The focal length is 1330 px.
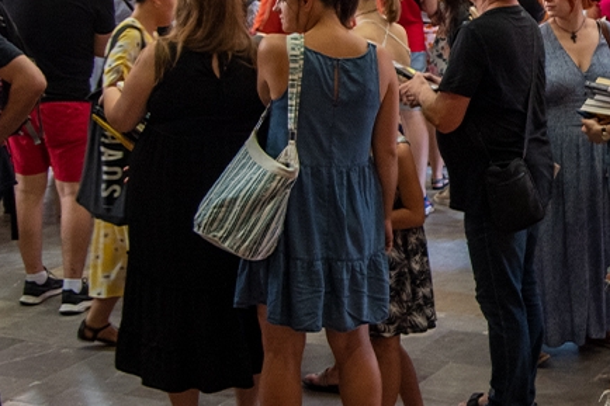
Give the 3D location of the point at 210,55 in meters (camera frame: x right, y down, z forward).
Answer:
(-0.28, -0.44, 3.93)

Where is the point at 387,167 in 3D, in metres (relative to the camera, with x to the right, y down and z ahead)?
(0.23, -0.10, 3.77)

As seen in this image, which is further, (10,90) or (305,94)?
(10,90)

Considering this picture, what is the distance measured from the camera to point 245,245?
3.64 m

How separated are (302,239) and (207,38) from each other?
0.69m

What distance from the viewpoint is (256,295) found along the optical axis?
3.77 m

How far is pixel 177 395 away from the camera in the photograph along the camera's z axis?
14.0 feet

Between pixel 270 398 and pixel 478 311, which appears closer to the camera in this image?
pixel 270 398

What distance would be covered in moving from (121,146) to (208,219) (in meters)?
1.19

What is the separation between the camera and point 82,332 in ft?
17.9

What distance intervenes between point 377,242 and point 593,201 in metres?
1.40

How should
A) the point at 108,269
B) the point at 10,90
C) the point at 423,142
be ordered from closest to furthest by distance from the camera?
the point at 10,90 → the point at 108,269 → the point at 423,142

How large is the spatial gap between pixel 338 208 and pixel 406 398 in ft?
3.05

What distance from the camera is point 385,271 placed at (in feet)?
12.5

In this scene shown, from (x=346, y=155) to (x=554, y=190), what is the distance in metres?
1.41

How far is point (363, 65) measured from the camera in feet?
12.0

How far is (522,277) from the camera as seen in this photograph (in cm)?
429

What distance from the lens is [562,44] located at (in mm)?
4708

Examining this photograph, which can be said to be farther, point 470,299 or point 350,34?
point 470,299

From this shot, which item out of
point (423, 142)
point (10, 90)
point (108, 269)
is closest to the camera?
point (10, 90)

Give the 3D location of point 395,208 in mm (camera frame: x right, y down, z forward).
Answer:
(272, 17, 3983)

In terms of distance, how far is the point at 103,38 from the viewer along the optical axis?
5.89 meters

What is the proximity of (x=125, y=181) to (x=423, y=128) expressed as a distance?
252 centimetres
